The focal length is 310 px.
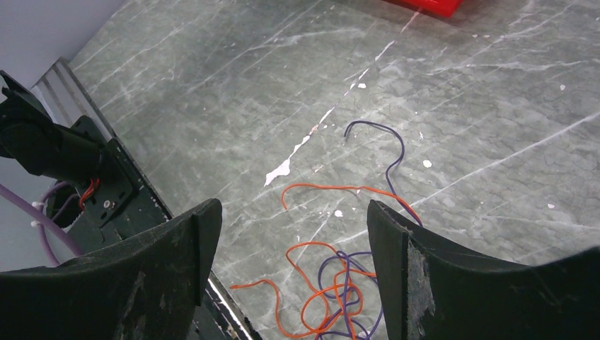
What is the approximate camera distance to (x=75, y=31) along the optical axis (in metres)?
0.570

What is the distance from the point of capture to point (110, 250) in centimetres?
8.7

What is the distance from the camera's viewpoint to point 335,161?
1.039 ft

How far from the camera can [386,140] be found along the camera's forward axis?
12.00 inches

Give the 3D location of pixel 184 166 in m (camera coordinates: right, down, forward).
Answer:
(-0.153, -0.002, 0.386)

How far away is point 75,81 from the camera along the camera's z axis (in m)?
0.540

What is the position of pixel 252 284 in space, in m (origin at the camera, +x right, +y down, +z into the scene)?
(-0.053, 0.114, 0.302)

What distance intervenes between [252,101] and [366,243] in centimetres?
21.9

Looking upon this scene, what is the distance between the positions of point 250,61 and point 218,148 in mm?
126

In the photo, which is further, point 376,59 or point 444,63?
point 376,59

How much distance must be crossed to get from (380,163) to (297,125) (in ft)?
0.344

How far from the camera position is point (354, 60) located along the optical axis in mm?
350

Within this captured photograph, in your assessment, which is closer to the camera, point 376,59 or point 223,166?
point 376,59

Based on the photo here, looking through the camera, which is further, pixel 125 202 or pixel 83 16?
pixel 83 16

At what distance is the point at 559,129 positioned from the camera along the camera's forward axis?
0.837 feet

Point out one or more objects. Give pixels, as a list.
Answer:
- loose purple wire (402, 148)

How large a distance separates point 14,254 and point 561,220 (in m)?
0.656

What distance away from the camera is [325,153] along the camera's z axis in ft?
1.060
